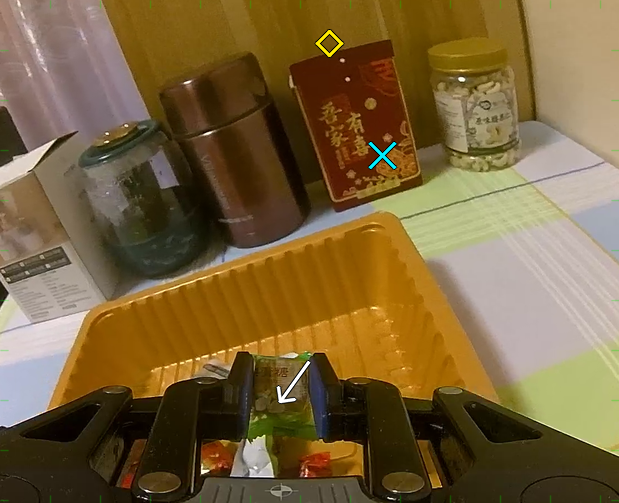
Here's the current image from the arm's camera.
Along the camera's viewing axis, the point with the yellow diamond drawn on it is 0.45 metres out.
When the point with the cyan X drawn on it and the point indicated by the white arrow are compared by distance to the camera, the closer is the point indicated by the white arrow.
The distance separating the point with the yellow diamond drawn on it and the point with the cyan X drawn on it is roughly 0.15 metres.
